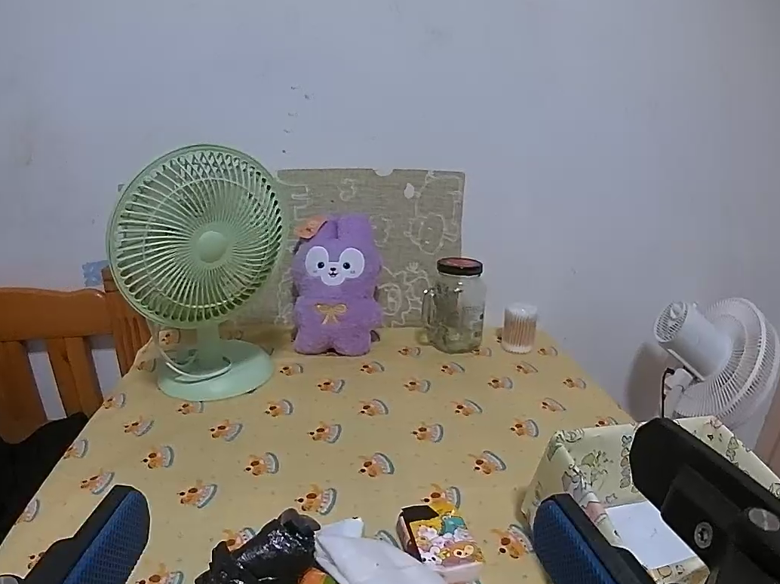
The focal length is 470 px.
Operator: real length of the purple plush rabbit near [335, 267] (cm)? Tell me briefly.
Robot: It measures roughly 22.0 centimetres.
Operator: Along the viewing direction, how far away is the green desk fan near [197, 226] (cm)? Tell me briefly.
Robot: The green desk fan near [197, 226] sits about 47.5 centimetres away.
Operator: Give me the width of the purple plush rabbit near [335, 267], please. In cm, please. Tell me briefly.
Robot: It's about 12.1 centimetres across.
